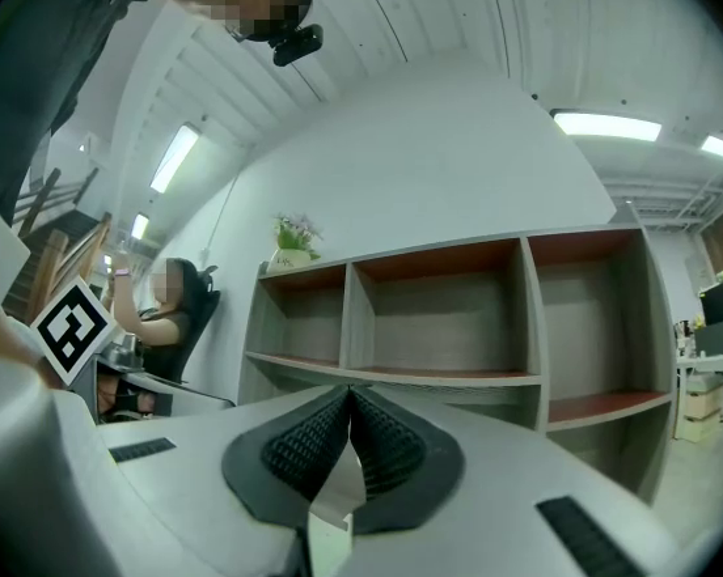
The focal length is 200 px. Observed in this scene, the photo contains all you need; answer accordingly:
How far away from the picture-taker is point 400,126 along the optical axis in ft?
2.22

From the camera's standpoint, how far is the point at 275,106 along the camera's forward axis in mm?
1269

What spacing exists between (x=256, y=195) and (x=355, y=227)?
87.0 centimetres

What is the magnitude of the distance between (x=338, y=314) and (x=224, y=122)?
220.4 centimetres

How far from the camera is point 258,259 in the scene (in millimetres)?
802

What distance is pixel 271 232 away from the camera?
821mm

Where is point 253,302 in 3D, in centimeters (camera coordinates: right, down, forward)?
(-30.0, 4.1, 50.5)

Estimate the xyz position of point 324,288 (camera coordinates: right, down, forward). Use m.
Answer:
(-0.109, 0.000, 0.568)

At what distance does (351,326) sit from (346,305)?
0.04 meters

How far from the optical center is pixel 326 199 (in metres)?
0.71

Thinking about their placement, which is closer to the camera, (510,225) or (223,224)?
(510,225)

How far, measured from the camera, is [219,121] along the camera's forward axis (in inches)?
49.64

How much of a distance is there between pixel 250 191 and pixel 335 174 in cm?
76.7

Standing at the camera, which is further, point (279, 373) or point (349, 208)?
point (349, 208)

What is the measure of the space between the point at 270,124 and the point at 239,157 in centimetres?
50.9

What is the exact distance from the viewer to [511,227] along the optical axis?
391mm

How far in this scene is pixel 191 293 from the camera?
2.359ft

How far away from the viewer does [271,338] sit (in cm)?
54.7

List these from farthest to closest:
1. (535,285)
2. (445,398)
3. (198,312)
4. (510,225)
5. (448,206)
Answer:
(198,312), (448,206), (510,225), (445,398), (535,285)

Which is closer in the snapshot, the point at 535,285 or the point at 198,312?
the point at 535,285

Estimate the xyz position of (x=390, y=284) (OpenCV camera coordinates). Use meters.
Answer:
(0.073, -0.009, 0.483)

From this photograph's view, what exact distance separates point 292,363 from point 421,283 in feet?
1.09

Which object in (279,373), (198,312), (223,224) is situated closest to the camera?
(279,373)
